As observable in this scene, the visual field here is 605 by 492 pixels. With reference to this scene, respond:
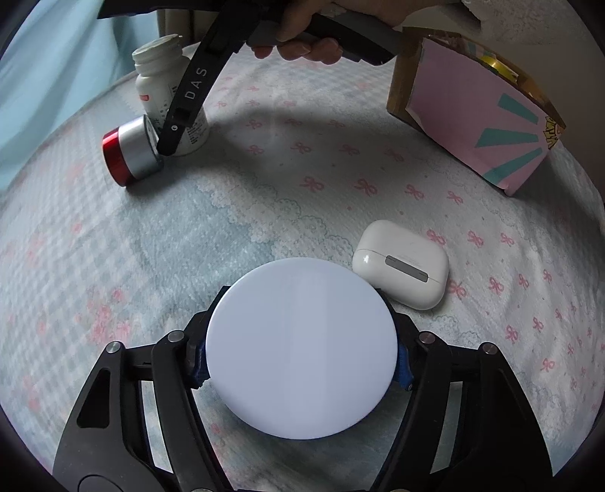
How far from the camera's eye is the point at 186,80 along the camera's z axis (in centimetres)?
9.5

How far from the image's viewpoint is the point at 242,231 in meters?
0.134

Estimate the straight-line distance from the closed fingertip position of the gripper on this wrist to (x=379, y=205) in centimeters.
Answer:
7.4

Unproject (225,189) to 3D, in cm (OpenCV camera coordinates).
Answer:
(-5.2, -2.9, 15.1)

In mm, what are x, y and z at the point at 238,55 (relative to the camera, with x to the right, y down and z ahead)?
(-110, -304, 304)

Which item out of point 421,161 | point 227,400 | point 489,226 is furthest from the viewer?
point 421,161

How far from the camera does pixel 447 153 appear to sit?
7.15 inches

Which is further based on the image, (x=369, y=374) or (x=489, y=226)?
(x=489, y=226)

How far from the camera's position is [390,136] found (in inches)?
7.34

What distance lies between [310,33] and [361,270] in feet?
0.500

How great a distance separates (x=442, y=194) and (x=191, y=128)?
0.202 m

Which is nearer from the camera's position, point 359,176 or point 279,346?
point 279,346

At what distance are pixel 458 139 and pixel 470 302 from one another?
14.7cm

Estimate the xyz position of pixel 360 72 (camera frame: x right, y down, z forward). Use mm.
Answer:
(80, -222, 261)

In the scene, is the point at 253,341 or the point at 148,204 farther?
the point at 148,204

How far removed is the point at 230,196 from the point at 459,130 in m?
0.203

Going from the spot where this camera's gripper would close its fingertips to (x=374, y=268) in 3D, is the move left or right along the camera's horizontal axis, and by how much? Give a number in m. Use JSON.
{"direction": "right", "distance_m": 0.037}

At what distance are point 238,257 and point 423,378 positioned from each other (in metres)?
0.106

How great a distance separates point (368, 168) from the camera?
16.3 centimetres

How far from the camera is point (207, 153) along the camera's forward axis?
0.559ft

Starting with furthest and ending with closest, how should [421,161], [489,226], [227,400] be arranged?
[421,161] → [489,226] → [227,400]

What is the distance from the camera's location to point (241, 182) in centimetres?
15.3

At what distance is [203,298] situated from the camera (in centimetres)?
11.2

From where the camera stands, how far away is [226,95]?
21.9cm

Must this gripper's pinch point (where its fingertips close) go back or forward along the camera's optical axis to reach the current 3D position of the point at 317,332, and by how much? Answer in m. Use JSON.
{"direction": "back", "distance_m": 0.057}

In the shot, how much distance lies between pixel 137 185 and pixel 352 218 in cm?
16.8

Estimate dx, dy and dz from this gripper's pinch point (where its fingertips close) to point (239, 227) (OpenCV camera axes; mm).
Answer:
(-37, -38, 5)
